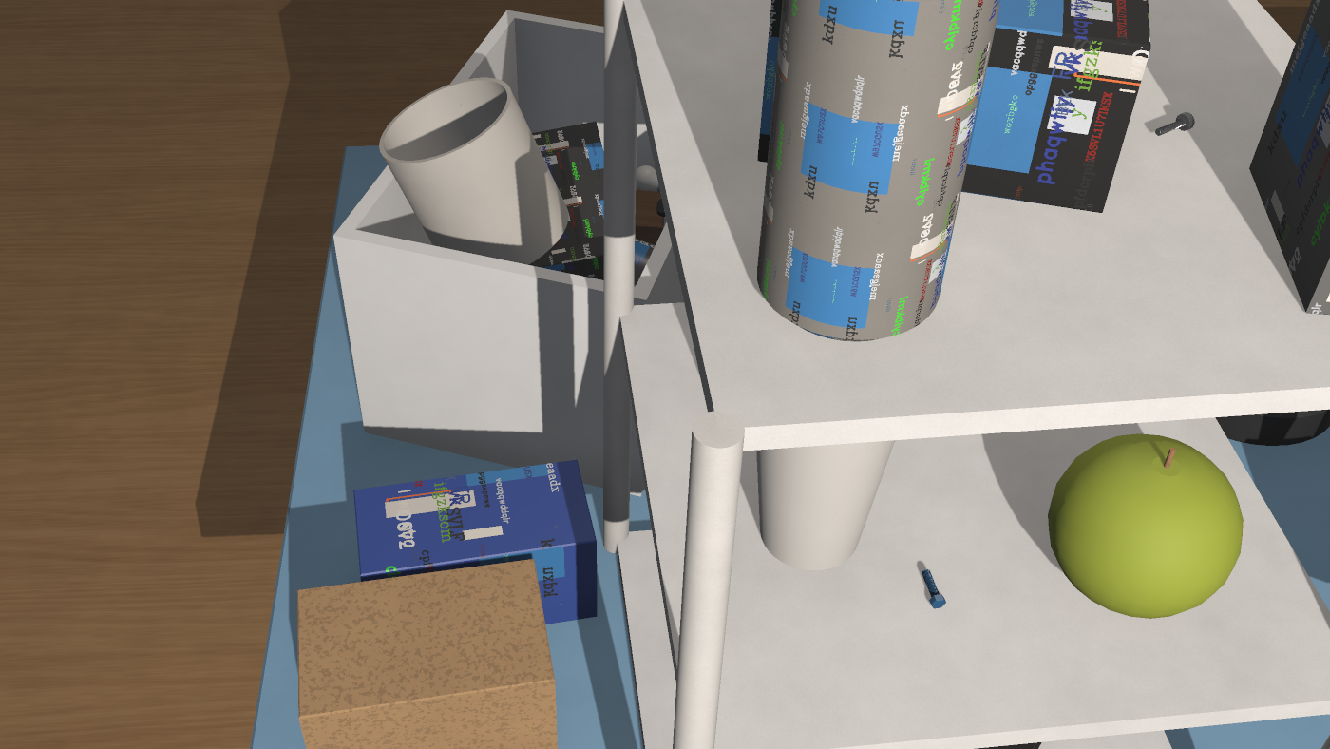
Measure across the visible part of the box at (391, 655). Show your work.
Actual span ≈ 13.3 cm
Edges: (298, 657), (549, 653)
Apparent span = √((549 − 298)² + (657 − 653)²) = 251 px
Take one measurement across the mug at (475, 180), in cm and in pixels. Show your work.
Actual span ≈ 8.8 cm
Edges: (414, 211), (538, 149)
Apparent span = √((538 − 414)² + (211 − 149)²) = 139 px
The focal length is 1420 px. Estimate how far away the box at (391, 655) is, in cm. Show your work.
Distance = focal length × actual span ÷ apparent span = 1420 × 13.3 ÷ 251 = 75.2 cm
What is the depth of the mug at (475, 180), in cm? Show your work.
Distance = focal length × actual span ÷ apparent span = 1420 × 8.8 ÷ 139 = 89.9 cm
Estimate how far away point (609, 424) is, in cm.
83.1
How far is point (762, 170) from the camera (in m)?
0.55
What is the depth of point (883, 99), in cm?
40.5
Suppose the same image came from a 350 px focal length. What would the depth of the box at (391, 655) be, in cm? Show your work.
Distance = focal length × actual span ÷ apparent span = 350 × 13.3 ÷ 251 = 18.5 cm
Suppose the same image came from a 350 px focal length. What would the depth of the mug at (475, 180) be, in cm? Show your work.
Distance = focal length × actual span ÷ apparent span = 350 × 8.8 ÷ 139 = 22.2 cm
